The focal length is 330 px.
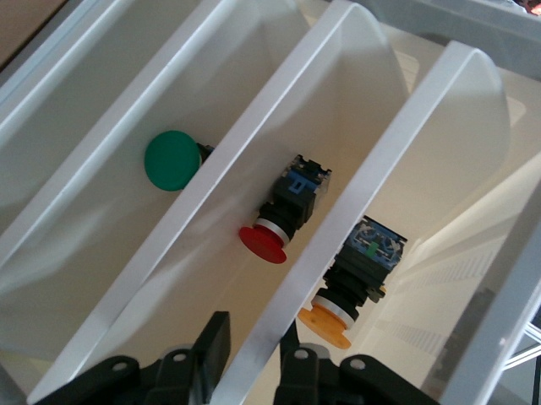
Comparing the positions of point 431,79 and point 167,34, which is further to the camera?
point 167,34

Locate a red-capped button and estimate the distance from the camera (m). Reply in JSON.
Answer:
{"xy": [263, 243], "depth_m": 0.233}

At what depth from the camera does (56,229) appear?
18.5 centimetres

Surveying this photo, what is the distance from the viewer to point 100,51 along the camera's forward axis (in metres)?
0.22

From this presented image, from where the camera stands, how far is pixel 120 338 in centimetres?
16.4

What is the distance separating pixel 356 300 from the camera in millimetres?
208

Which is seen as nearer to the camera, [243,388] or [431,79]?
[243,388]

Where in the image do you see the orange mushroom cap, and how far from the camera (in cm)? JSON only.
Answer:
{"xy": [330, 322], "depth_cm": 20.0}

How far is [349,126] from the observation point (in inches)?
10.48

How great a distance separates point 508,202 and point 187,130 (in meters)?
0.21

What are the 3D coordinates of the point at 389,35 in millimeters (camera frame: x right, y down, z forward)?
(66, -97, 185)

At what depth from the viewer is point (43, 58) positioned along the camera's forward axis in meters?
0.20

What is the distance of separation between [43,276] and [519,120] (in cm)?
28.6

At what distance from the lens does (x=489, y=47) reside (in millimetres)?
159

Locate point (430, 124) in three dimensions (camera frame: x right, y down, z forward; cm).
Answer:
(10.2, -5.3, 21.2)

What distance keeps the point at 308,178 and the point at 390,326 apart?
151mm

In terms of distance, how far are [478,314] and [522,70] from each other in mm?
120

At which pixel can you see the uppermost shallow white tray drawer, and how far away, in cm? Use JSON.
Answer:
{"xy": [363, 168], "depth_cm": 15.7}

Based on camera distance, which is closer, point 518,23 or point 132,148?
point 518,23

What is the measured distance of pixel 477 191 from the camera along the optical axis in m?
0.24
